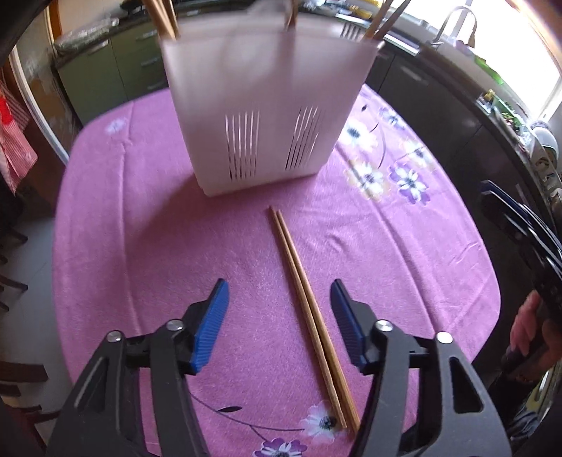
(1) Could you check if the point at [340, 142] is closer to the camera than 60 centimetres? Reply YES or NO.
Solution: YES
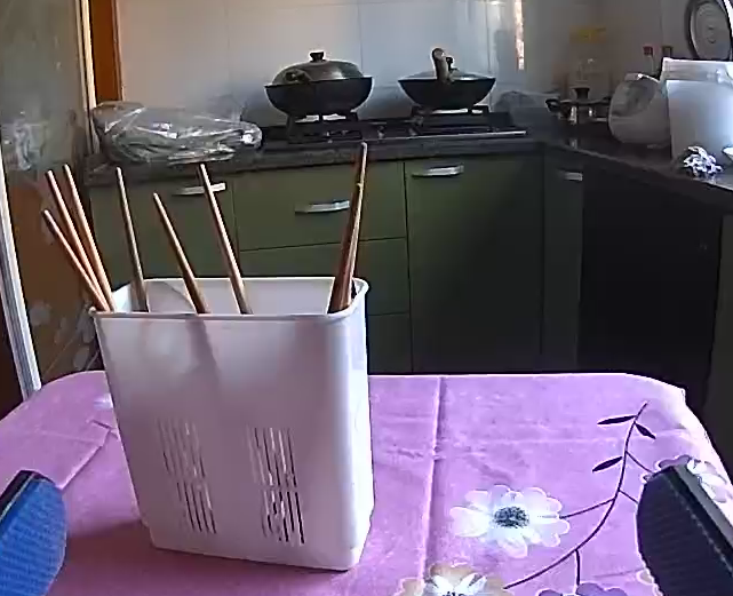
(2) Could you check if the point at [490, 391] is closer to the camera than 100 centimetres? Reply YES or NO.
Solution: YES
